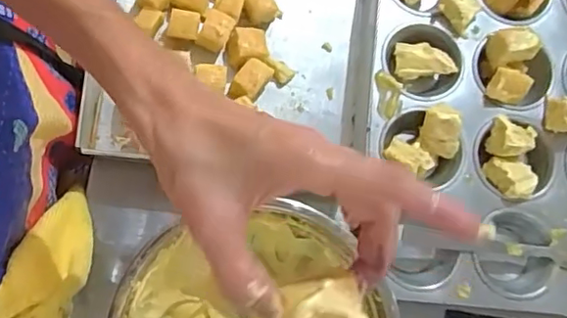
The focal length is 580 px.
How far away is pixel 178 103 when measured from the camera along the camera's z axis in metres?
0.257

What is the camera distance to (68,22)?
0.270 m

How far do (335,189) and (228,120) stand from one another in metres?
0.056

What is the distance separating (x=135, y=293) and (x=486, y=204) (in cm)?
30.5

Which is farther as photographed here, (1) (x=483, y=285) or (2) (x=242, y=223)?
(1) (x=483, y=285)

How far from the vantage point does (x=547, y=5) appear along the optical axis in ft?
1.806

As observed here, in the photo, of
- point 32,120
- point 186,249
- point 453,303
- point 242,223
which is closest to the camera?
point 242,223

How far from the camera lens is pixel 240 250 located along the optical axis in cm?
24.5

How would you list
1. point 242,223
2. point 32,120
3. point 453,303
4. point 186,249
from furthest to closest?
point 453,303 > point 186,249 > point 32,120 > point 242,223

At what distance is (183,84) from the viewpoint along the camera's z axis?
26.4cm

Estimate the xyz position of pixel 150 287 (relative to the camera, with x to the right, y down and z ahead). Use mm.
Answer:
(-101, 97, 431)

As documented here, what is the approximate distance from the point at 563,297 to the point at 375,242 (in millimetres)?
312

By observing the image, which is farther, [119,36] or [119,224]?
[119,224]

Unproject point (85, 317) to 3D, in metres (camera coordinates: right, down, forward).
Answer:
(-0.164, 0.131, 0.469)

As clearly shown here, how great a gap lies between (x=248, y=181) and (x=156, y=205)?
0.266 m

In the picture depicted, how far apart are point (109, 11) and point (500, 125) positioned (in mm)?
370

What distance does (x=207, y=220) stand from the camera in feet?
0.812

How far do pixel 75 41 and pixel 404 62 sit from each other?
0.332 metres

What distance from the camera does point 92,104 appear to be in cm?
49.4

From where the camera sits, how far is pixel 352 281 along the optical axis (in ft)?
0.875

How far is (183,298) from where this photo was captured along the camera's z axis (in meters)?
0.458

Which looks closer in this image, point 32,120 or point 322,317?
point 322,317

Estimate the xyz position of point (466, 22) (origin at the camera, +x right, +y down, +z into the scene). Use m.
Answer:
(0.161, -0.121, 0.526)
